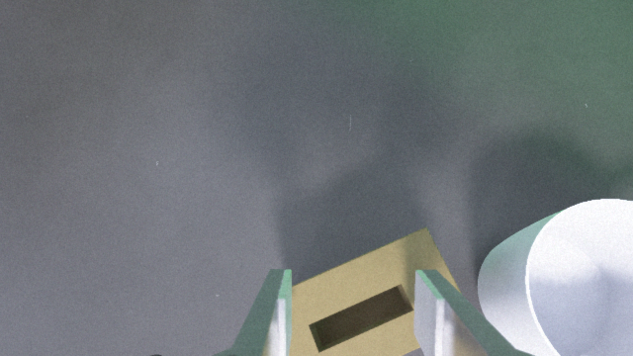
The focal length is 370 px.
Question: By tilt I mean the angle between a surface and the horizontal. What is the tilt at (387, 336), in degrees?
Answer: 0°

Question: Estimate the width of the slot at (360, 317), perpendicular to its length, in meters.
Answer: 0.011 m

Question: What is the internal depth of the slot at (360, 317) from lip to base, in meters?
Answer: 0.018 m

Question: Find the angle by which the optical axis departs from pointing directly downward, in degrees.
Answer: 18°

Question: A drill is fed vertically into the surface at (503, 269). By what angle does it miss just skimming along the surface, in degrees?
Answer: 2°

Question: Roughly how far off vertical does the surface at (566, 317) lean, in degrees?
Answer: 90°

